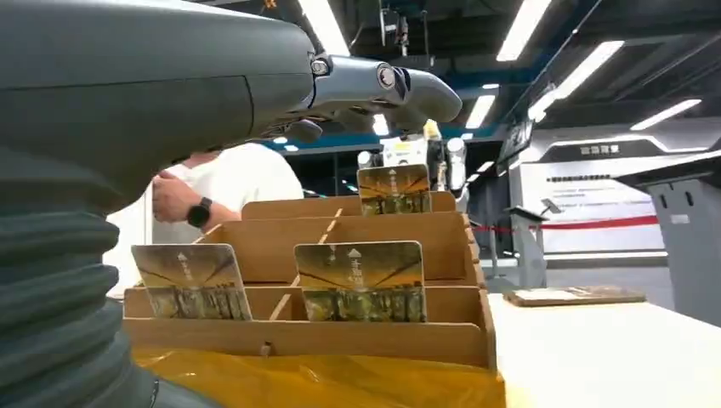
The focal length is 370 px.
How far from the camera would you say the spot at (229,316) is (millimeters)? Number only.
176
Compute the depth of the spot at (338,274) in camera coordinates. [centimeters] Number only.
15.7
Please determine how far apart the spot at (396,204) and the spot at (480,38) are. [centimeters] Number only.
336.3
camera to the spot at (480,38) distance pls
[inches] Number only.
124.1
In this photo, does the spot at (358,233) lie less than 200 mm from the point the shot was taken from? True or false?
false
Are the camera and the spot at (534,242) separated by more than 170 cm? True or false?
true
